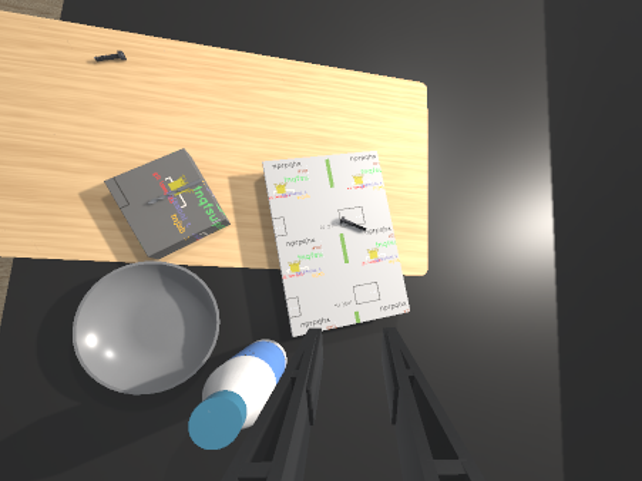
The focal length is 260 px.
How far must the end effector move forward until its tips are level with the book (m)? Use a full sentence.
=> The book lies ahead of the gripper tips, along the gripper axis, by 0.207 meters.
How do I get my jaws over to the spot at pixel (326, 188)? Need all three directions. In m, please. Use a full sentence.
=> The move that takes the tool tip to the spot at pixel (326, 188), in its own frame, is 0.031 meters left, 0.044 meters up and 0.244 meters forward.
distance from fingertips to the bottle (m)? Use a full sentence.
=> The gap from the gripper tips to the bottle is around 0.116 meters.
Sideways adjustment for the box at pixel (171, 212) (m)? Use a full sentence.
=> The horizontal offset in the image from the tool tip to the box is 0.204 meters left.
